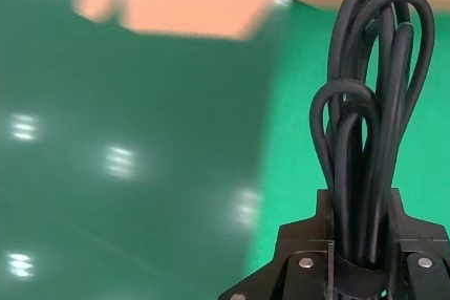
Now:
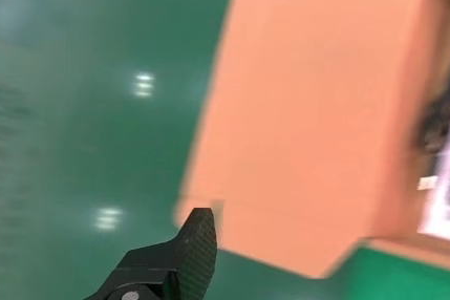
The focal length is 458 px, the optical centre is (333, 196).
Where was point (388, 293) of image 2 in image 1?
[321, 47]
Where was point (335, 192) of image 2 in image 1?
out of view
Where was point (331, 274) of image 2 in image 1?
[260, 43]
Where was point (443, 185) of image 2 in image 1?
out of view
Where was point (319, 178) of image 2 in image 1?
out of view
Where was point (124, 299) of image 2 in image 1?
on the gripper
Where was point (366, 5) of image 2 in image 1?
out of view
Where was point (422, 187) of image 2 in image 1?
out of view
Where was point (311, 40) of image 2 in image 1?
out of view
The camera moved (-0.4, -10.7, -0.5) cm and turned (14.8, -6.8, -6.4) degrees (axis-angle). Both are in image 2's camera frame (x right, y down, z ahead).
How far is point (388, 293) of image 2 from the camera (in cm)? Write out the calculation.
Match in image 1: (321, 47)
Lens distortion: small
Without the rotation = (321, 47) rotated by (-14.8, 6.8, 6.4) degrees = (385, 172)
Shift in y = 172 - 293 = -121 px
Pixels from centre = 172 - 196 = -24 px
Depth = (focal length * move down - pixels from centre * move ahead) / shift = (458 * (-10.7) - (-24) * (-0.5)) / (-121) = (-4900.6 - 12) / (-121) = -4912.6 / (-121) = 40.6 cm
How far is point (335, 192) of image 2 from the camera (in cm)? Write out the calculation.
Match in image 1: out of view, so can't triangulate
Depth by eye ~ 40.8 cm
